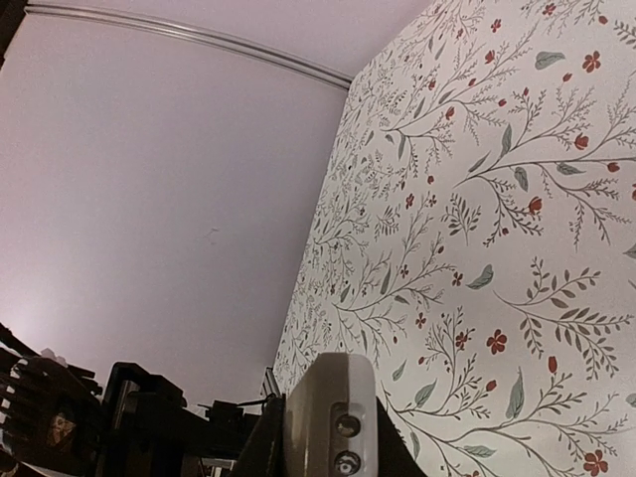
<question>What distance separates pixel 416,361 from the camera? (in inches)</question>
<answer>About 10.7 inches</answer>
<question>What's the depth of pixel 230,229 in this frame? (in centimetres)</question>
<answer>About 74.4 centimetres</answer>
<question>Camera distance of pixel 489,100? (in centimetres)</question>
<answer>About 25.9 centimetres</answer>
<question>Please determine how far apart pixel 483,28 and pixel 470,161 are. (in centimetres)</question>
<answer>About 15.8 centimetres</answer>
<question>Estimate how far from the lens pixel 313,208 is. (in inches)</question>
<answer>About 31.2 inches</answer>
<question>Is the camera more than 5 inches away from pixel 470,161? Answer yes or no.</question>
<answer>Yes</answer>
